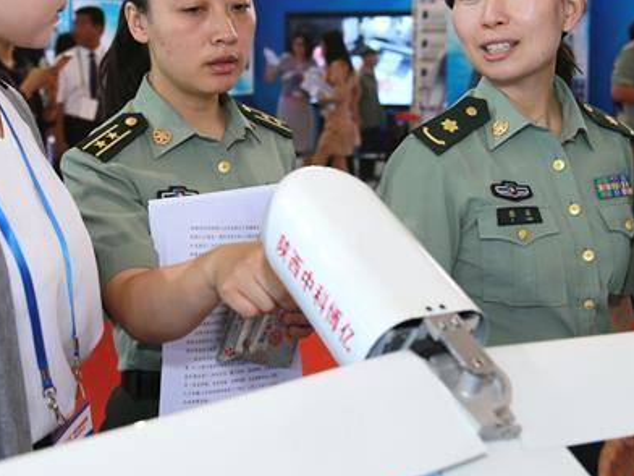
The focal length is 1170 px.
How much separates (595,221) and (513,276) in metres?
0.15

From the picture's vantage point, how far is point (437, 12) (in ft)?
23.1

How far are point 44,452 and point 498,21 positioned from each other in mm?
956

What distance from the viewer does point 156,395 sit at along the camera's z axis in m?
1.57

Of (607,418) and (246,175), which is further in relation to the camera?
(246,175)

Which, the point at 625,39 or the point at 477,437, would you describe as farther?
the point at 625,39

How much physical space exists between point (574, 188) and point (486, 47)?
0.71 feet

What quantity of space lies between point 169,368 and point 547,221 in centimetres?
52

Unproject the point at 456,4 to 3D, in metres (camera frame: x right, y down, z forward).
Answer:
(0.18, -0.30, 1.50)

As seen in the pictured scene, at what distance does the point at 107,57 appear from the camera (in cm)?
195

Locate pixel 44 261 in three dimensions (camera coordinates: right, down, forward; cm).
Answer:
(-25, 2, 110)

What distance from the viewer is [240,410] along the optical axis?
69 cm

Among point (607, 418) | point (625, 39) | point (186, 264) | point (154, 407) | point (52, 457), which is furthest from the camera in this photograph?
point (625, 39)

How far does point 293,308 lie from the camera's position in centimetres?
125

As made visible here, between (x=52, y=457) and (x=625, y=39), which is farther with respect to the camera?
(x=625, y=39)

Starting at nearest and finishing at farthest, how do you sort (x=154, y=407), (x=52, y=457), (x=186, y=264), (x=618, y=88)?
1. (x=52, y=457)
2. (x=186, y=264)
3. (x=154, y=407)
4. (x=618, y=88)

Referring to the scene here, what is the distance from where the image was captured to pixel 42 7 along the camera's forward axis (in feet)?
3.67

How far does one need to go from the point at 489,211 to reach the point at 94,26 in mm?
4995

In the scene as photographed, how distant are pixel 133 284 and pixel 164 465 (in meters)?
0.72

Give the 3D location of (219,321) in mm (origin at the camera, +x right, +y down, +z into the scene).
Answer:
(-123, 106, 1486)

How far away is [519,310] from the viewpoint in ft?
4.87

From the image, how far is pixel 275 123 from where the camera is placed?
1835 millimetres

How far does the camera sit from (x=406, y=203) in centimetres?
146
